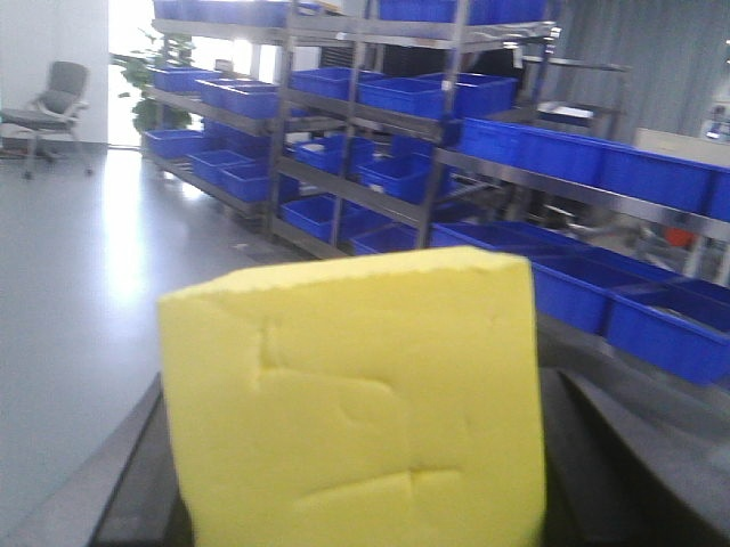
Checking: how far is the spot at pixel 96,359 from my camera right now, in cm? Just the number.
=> 206.4
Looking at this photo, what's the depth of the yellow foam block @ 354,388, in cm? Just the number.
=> 7.8
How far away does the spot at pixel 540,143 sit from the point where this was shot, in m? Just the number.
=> 2.201
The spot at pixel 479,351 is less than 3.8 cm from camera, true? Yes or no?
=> no
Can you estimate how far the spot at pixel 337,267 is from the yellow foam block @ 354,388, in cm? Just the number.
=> 1.7
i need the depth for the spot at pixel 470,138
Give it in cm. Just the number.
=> 249.2
